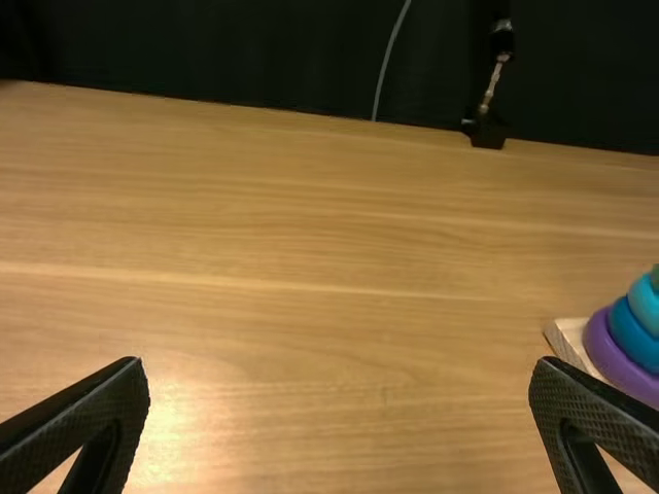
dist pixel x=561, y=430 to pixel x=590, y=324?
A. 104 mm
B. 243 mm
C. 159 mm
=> B
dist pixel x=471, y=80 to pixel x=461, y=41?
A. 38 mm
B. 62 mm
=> B
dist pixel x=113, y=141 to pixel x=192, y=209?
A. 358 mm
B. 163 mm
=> B
